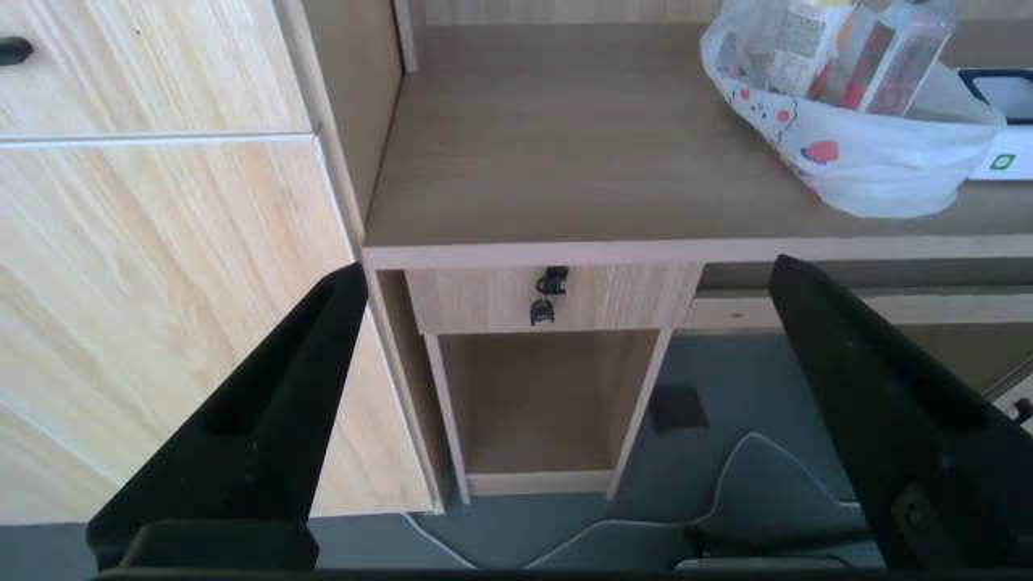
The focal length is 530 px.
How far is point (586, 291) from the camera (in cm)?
53.5
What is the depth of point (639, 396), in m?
0.725
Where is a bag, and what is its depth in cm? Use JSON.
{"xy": [883, 167], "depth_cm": 46.0}
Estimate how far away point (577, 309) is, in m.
0.556
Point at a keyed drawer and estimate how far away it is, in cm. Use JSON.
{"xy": [625, 296], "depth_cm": 54.6}
